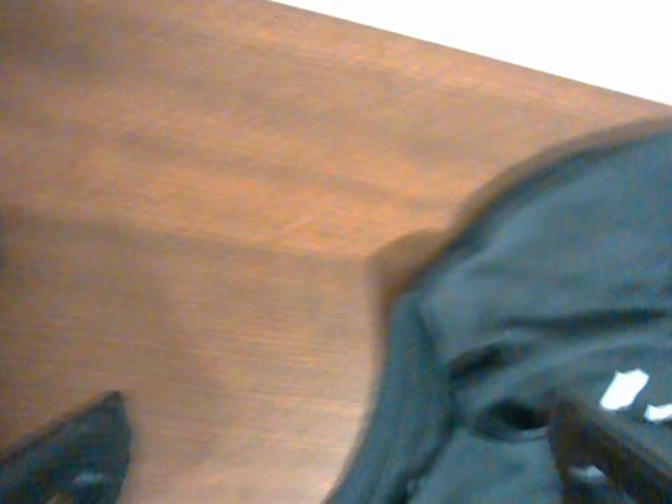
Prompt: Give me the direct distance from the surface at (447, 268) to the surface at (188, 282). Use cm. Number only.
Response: 14.7

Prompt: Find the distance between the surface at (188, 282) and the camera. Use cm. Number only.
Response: 24.2

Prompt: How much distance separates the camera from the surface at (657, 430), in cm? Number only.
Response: 28.5

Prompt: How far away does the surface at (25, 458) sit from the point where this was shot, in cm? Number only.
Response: 6.6

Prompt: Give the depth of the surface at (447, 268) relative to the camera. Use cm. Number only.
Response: 26.9

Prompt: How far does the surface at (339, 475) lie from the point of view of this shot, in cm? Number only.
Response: 24.6

